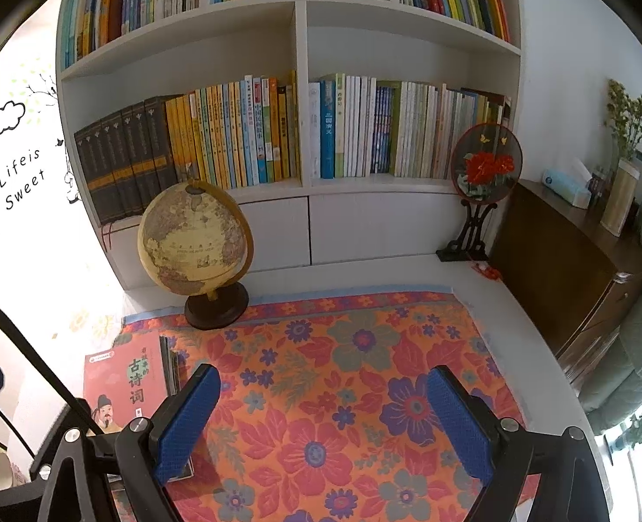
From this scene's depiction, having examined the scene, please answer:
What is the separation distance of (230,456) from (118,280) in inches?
20.67

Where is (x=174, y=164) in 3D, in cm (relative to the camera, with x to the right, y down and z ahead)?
(-29.9, -20.7, 47.2)

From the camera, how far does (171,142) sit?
443 mm

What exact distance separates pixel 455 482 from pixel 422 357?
215 mm

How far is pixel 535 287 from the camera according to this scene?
485mm

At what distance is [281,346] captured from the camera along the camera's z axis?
42.5 centimetres

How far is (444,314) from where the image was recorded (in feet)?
1.562

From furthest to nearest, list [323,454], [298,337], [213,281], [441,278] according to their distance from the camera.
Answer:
[441,278]
[298,337]
[213,281]
[323,454]

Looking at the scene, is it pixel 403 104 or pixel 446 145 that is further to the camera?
pixel 446 145

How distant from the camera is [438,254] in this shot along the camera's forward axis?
645 mm

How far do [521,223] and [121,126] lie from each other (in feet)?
2.969

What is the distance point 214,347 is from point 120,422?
21.1 centimetres

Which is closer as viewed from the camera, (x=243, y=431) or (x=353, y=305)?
(x=243, y=431)

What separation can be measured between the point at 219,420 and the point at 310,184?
1.448 ft

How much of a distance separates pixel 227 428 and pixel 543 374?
22.29 inches

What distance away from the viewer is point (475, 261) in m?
0.630

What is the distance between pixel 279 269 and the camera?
2.004 ft

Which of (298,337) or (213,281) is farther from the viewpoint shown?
(298,337)

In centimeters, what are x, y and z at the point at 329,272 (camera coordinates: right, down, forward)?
(1.9, 2.5, 59.9)

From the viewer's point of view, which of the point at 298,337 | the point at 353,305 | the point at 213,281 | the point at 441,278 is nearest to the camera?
the point at 213,281

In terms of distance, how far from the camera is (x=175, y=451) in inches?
2.35

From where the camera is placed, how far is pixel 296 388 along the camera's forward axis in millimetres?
364

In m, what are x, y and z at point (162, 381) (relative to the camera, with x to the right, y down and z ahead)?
(-0.226, 0.162, 0.303)
